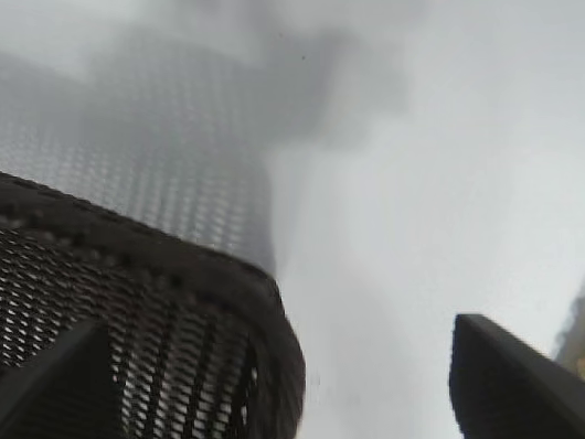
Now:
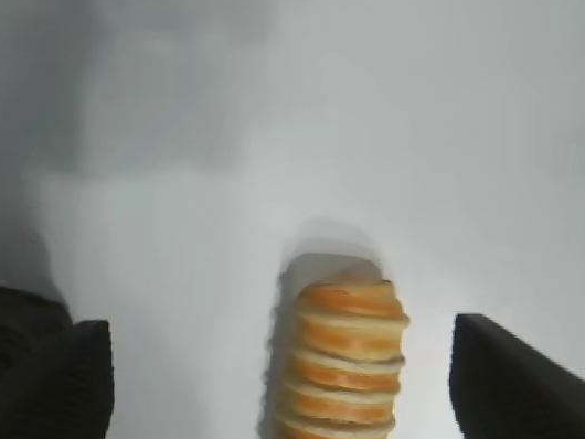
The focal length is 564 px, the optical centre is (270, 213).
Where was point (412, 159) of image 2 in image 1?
out of view
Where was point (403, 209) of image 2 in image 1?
out of view
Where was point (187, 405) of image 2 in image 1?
[445, 403]
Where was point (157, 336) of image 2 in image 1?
[430, 326]
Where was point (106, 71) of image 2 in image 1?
[447, 47]
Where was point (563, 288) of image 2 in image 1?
out of view
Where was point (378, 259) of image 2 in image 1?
out of view
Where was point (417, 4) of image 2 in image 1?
out of view
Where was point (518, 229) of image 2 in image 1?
out of view
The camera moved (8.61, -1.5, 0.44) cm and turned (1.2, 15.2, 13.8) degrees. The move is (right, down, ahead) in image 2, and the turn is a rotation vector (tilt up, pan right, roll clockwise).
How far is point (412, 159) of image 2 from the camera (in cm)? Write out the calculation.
Same point in image 1: out of view, so can't triangulate
Estimated depth ≈ 33.7 cm
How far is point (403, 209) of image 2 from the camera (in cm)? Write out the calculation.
Same point in image 1: out of view, so can't triangulate
Estimated depth ≈ 33.7 cm
